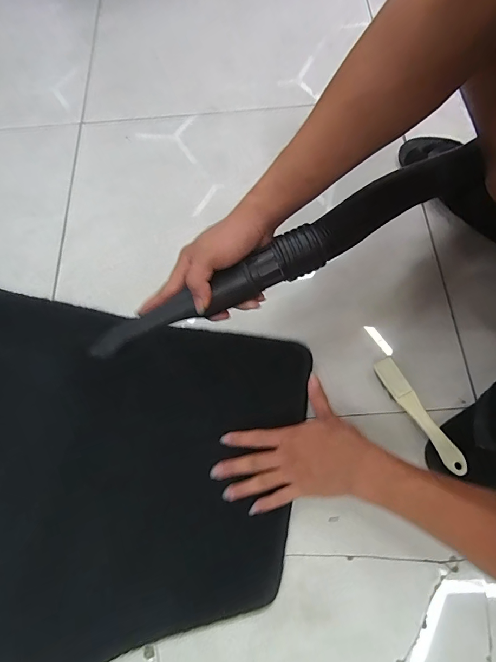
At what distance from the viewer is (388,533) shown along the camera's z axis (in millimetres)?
424

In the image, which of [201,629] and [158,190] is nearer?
[201,629]

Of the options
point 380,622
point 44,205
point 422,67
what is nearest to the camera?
point 422,67

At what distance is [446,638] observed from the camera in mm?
374

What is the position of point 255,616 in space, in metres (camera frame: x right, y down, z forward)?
(0.008, 0.322, 0.396)

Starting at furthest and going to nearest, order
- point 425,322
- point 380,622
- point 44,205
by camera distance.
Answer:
point 44,205 → point 425,322 → point 380,622

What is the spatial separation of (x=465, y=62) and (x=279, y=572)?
1.742ft

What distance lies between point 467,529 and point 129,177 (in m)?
0.703

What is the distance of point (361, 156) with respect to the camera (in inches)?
14.82

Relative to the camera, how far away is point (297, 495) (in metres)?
0.416

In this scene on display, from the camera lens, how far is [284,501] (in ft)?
1.385

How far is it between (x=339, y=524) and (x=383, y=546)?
55 millimetres

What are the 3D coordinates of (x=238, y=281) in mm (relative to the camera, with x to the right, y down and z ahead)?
(-10, -53, 420)

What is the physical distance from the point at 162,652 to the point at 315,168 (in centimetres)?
53.3

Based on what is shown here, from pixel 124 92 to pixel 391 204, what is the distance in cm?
63.8

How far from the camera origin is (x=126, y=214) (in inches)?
25.85

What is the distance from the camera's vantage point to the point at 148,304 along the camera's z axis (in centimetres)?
43.6

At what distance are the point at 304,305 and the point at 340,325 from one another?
0.201ft

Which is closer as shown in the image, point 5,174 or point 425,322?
point 425,322

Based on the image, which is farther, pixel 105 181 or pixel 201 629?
pixel 105 181

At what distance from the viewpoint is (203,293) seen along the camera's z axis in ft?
1.296

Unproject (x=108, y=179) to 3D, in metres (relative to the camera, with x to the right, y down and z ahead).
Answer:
(-0.243, -0.262, 0.683)

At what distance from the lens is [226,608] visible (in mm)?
402
